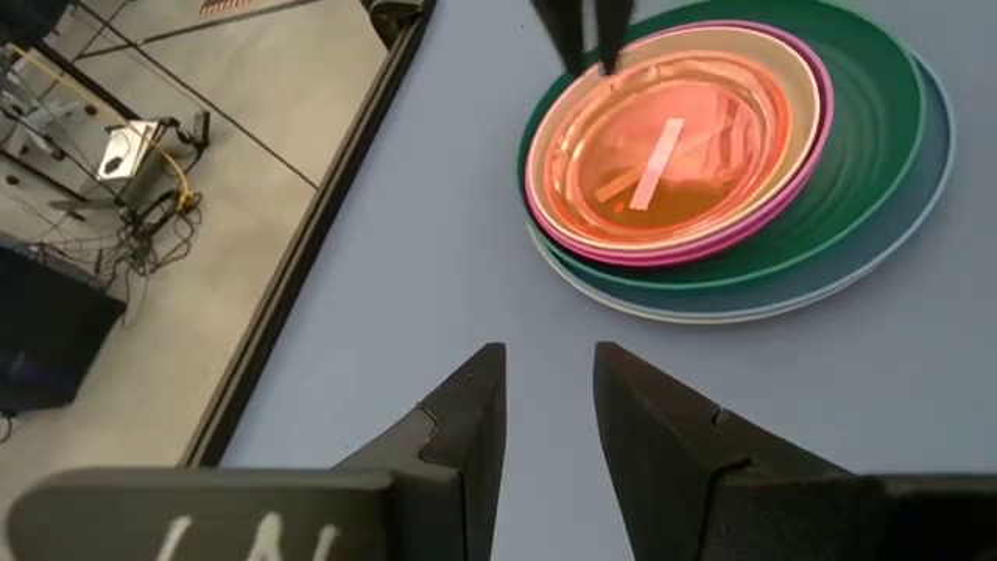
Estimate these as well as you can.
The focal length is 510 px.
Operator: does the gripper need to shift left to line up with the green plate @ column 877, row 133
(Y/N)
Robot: N
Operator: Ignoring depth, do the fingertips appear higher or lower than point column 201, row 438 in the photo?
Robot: higher
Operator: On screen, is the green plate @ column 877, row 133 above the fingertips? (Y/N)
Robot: Y
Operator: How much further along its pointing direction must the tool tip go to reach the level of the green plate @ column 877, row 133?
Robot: 0.205 meters
